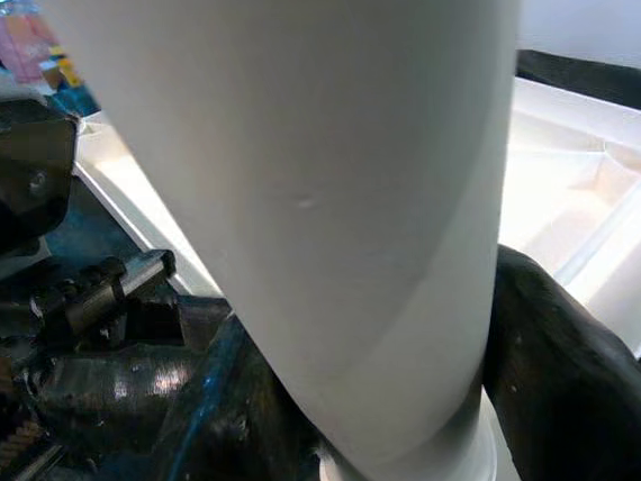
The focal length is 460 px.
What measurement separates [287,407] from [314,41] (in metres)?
0.048

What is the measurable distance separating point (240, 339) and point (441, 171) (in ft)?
0.123

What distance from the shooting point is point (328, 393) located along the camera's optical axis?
0.200 ft

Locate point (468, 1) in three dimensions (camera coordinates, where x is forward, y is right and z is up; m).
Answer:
(0.041, 0.014, 0.022)

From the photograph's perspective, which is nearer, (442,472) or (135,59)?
(135,59)

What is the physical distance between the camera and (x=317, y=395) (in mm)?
62

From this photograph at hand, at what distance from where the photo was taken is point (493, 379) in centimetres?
6.8

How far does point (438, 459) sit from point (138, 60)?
7.0 centimetres

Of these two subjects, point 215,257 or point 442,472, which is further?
point 442,472

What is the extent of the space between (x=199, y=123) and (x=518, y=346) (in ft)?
0.165

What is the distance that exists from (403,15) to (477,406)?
0.202ft

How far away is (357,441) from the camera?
0.220ft

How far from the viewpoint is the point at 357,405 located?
0.201 feet

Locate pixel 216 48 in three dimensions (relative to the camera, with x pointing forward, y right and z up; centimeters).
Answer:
(4.1, -0.9, 1.7)

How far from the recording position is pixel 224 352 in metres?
0.066

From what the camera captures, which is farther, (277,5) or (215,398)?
(215,398)

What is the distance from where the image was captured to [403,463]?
0.071 m

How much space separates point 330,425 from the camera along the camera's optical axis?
6.5 cm

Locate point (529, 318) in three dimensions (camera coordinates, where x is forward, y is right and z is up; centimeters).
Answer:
(6.2, 2.9, -1.1)

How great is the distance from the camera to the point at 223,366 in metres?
0.063

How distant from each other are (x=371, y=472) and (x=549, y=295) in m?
0.039
